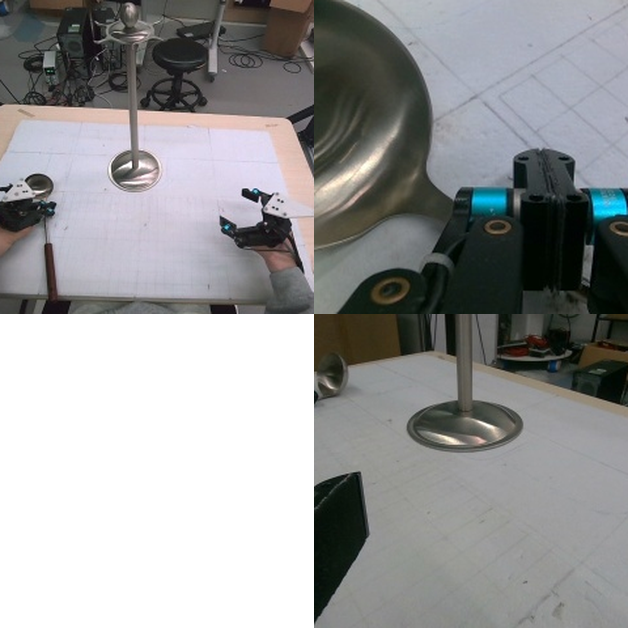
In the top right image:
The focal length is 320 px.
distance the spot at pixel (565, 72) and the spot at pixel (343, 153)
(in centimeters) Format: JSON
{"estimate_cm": 9.8}
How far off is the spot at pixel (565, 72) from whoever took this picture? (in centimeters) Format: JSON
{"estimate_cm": 14.1}
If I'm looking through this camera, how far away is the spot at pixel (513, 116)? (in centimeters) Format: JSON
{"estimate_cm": 13.0}
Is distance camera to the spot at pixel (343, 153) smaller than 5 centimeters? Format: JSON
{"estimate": false}
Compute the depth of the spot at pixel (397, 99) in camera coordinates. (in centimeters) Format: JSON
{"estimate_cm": 10.0}
